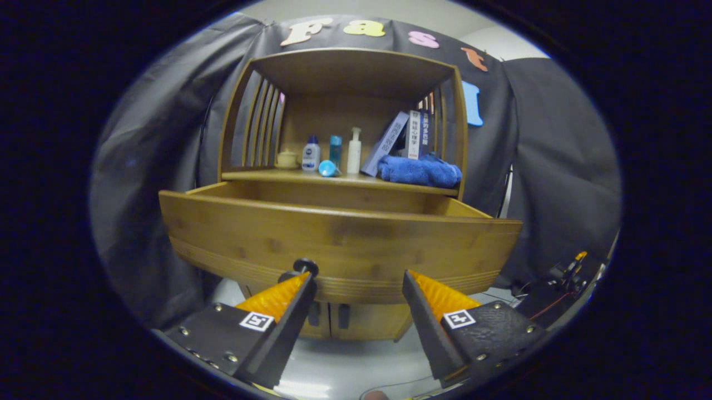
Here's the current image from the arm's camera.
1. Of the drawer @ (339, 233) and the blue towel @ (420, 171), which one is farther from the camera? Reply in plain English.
I think the blue towel.
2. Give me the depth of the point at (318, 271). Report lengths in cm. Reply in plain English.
Maybe 18.4 centimetres.
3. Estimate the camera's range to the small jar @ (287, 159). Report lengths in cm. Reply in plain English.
The small jar @ (287, 159) sits about 56.3 centimetres away.
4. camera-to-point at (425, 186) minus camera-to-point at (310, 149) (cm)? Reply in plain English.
-21.6 centimetres, approximately.
